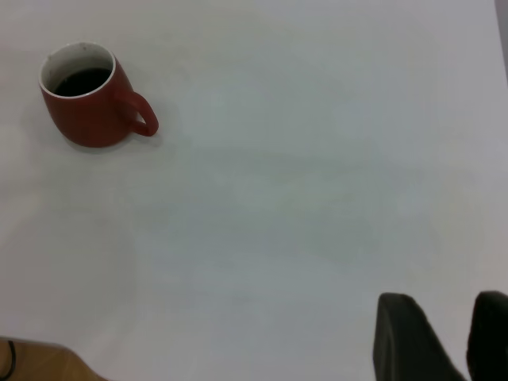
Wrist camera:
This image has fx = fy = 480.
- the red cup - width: 10 cm
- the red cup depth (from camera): 52 cm
